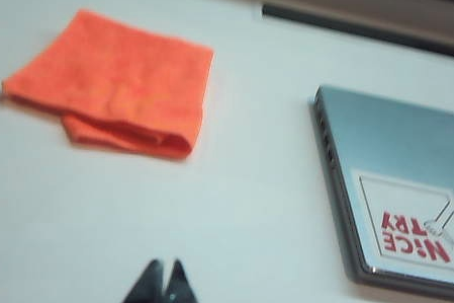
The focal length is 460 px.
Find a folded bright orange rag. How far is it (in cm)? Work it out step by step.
Pixel: (112, 84)
Edge pixels: (31, 62), (203, 113)
Apparent span = sqrt((203 - 31)^2 + (113 - 62)^2) = 179 px
Physical span ≈ 16.3 cm
Distance = focal length * physical span / apparent span = 460 * 16.3 / 179 = 41.9 cm
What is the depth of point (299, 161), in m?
0.413
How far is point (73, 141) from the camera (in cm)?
37.0
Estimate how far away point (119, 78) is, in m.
0.432
